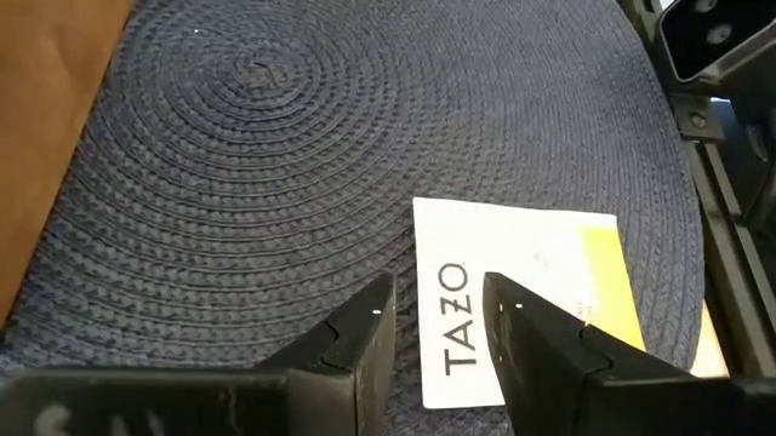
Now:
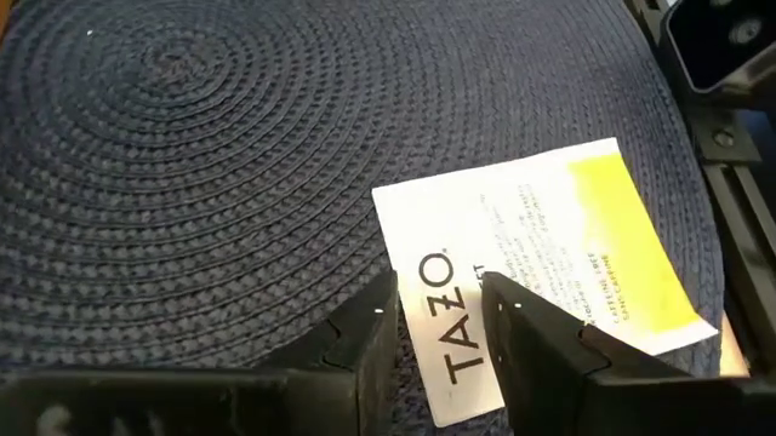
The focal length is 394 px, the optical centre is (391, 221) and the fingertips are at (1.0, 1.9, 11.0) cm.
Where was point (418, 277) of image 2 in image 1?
[437, 280]
